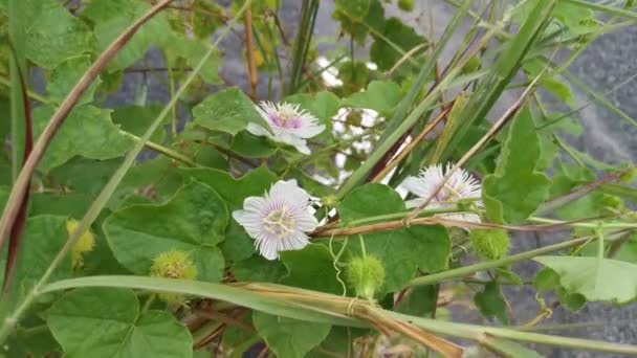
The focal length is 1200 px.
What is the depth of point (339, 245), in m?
0.660
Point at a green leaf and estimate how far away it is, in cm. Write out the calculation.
Pixel: (210, 291)
Endpoints: (43, 288), (364, 326)
Size in pixels = √((364 − 43)² + (326 − 288)²) = 323 px
Real size ≈ 16.2 cm
Depth = focal length × real size ÷ size in pixels = 1200 × 16.2 ÷ 323 = 60.2 cm
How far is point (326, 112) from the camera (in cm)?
74.7
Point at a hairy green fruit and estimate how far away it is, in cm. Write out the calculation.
Pixel: (366, 275)
Endpoints: (365, 258), (368, 298)
Size in pixels = √((368 − 365)² + (298 − 258)²) = 40 px
Real size ≈ 2.1 cm
Depth = focal length × real size ÷ size in pixels = 1200 × 2.1 ÷ 40 = 63.0 cm
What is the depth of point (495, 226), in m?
0.637
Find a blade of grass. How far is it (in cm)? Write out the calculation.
Pixel: (393, 138)
Endpoints: (337, 198), (457, 70)
Size in pixels = √((457 − 337)² + (198 − 70)²) = 175 px
Real size ≈ 10.1 cm
Depth = focal length × real size ÷ size in pixels = 1200 × 10.1 ÷ 175 = 69.3 cm
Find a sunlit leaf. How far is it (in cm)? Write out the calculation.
Pixel: (172, 231)
Endpoints: (107, 238), (226, 225)
Size in pixels = √((226 − 107)² + (238 − 225)²) = 120 px
Real size ≈ 6.5 cm
Depth = focal length × real size ÷ size in pixels = 1200 × 6.5 ÷ 120 = 65.0 cm
